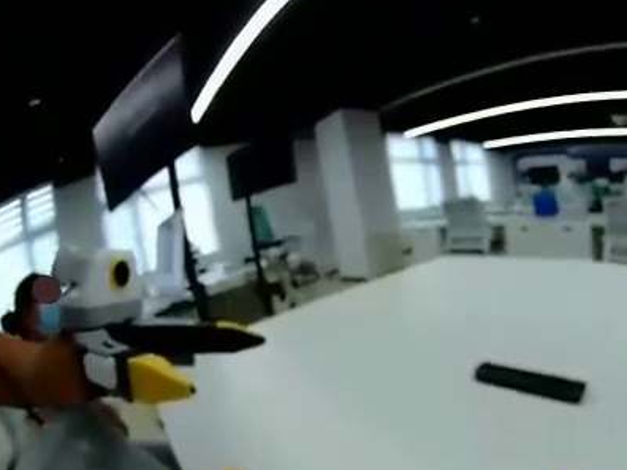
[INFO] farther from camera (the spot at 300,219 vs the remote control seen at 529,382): The spot at 300,219.
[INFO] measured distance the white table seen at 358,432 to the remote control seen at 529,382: 0.22 m.
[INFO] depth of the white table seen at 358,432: 0.32 m.
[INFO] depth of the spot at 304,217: 4.66 m.
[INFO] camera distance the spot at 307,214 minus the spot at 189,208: 0.63 m.
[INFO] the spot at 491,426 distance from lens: 0.27 m.
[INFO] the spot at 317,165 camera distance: 4.83 m.
